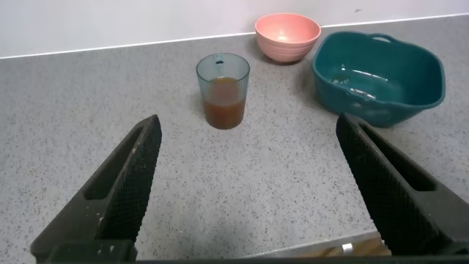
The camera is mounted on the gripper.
Question: depth from camera for the basin
Use a full sentence.
Answer: The basin appears at a camera distance of 20 inches.

Question: Need the cup's length. Use a full sentence.
Answer: Based on the photo, the length of the cup is estimated at 5 inches.

Question: Please compute the straight-line distance between the cup located at (223, 89) and the basin located at (379, 75). Use a full sentence.
Answer: In the real scene, the cup and the basin are separated by 15 inches, point to point.

Question: For a two-finger grasp, how wide is the cup? Use a full sentence.
Answer: The width across the cup works out to 3 inches.

